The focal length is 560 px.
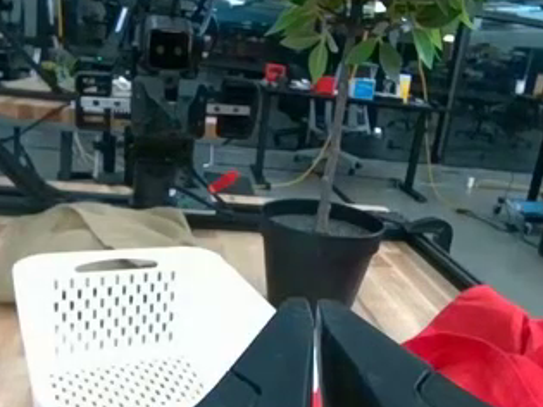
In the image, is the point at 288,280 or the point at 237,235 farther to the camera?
the point at 237,235

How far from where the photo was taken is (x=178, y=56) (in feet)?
1.895

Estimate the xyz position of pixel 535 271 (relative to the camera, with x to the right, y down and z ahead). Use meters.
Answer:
(1.617, 0.419, 3.416)

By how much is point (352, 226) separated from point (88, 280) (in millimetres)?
285

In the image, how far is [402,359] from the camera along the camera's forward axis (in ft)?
0.255

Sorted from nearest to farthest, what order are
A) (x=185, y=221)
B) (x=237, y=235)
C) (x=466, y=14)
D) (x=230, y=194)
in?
(x=466, y=14)
(x=185, y=221)
(x=237, y=235)
(x=230, y=194)

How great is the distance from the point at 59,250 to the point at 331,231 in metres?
0.265

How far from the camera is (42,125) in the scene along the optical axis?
170.2cm

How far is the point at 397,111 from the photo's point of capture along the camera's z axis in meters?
4.980

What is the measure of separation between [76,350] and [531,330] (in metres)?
0.368

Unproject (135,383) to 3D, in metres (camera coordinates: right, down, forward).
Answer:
(-0.098, 0.129, 0.397)

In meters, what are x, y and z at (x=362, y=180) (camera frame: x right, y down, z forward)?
(0.843, -0.211, 5.215)

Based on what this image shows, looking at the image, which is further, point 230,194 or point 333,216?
point 230,194

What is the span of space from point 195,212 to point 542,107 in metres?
4.390

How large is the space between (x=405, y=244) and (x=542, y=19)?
4.822 metres

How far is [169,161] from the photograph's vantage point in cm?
74.0

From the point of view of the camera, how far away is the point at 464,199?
16.416 feet

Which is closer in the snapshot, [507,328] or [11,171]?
[507,328]

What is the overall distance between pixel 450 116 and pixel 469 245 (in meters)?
1.719

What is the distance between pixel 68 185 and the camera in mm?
850

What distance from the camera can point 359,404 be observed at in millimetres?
74

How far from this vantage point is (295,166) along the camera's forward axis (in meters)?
4.979

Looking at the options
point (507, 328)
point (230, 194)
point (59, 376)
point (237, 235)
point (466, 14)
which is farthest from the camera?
point (230, 194)
